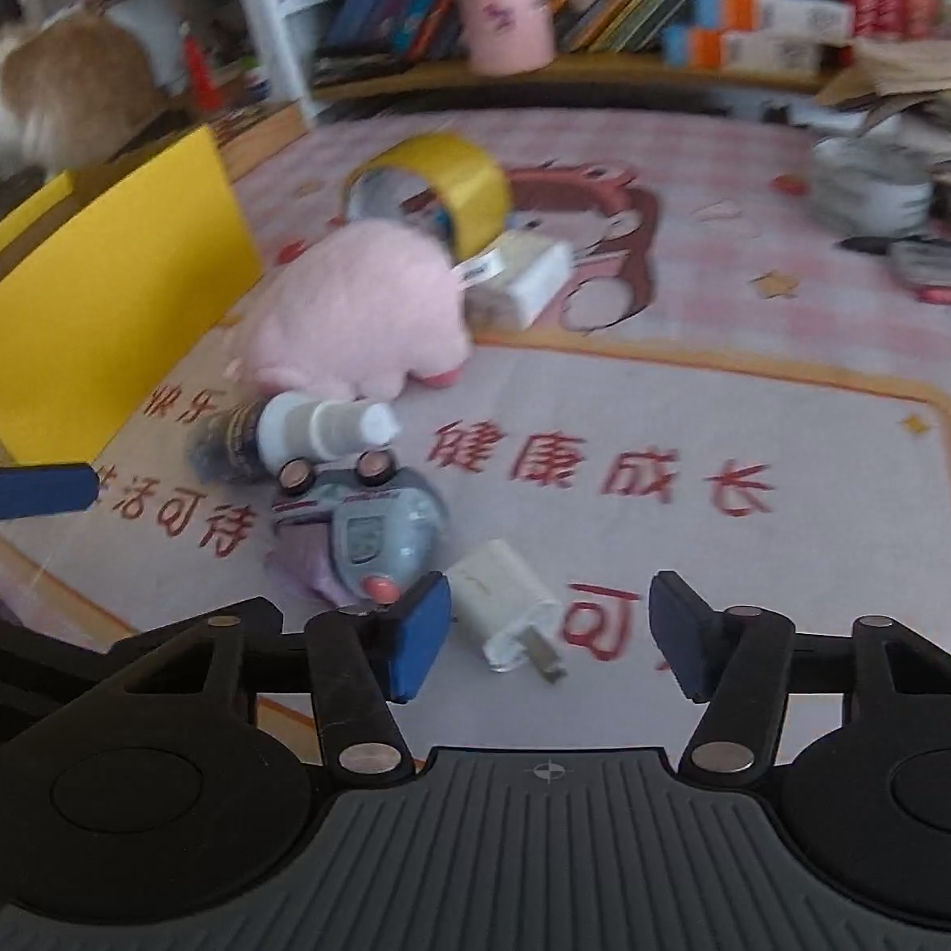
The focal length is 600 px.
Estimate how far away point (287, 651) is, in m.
0.084
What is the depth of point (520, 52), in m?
0.502
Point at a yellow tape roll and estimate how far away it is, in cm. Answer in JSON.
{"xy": [457, 170], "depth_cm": 27.4}
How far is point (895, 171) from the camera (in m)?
0.304
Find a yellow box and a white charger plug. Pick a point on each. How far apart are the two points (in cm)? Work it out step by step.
Yellow box: pixel (87, 293), depth: about 24.8 cm
White charger plug: pixel (507, 608), depth: about 16.8 cm
Gap across the image: about 27.0 cm
Depth gap = 24.8 - 16.8 = 8.0 cm
Distance = sqrt(gap across the image^2 + depth gap^2) = sqrt(27.0^2 + 8.0^2) = 28.2 cm
